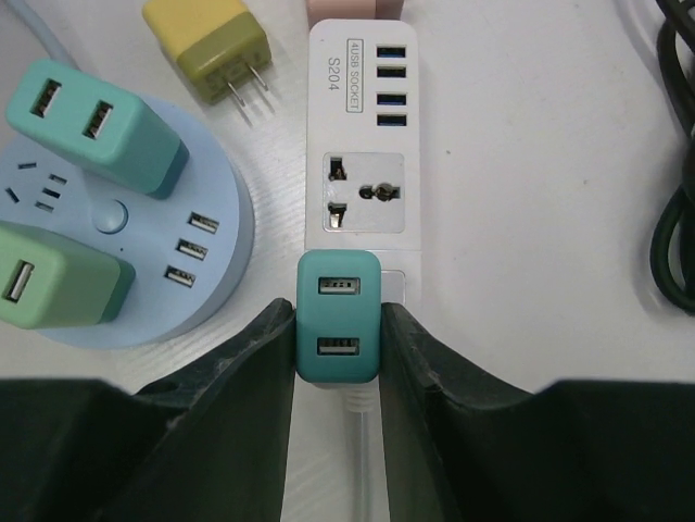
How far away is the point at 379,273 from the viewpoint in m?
0.129

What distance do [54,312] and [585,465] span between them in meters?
0.146

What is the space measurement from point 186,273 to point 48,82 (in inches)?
3.13

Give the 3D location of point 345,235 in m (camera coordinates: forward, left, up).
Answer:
(0.173, 0.000, 0.009)

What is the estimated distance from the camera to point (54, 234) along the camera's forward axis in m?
0.159

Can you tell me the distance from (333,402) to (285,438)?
0.246 feet

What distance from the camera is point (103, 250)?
172mm

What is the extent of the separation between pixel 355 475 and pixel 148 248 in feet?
0.446

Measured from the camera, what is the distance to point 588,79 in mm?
218

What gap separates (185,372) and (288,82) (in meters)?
0.169

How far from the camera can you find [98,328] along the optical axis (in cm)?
16.9

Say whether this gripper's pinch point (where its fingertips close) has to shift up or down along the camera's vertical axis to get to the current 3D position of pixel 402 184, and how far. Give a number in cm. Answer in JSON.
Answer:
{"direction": "up", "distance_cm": 4.9}

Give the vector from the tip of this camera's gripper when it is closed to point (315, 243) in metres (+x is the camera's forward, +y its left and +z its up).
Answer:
(0.023, 0.009, 0.025)

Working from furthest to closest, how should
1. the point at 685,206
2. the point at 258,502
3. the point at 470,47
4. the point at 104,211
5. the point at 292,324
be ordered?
the point at 470,47 → the point at 685,206 → the point at 104,211 → the point at 292,324 → the point at 258,502

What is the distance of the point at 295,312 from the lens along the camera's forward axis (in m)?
0.130

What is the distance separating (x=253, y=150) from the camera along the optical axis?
0.682 feet

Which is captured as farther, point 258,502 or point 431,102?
point 431,102

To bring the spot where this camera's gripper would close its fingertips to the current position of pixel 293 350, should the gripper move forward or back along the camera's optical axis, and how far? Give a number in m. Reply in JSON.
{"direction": "back", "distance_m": 0.018}

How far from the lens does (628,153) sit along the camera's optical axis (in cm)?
21.5

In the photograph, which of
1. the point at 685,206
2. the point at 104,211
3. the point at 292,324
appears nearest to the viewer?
the point at 292,324

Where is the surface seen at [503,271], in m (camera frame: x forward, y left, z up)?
(0.206, -0.077, -0.007)

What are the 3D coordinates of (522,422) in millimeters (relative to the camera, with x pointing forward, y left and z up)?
(41, -17, -16)

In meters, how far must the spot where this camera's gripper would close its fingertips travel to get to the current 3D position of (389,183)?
0.059

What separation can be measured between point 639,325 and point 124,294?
235mm

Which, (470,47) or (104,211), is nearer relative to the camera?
(104,211)

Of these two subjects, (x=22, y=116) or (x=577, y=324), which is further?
(x=577, y=324)

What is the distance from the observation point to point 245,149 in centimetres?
20.8
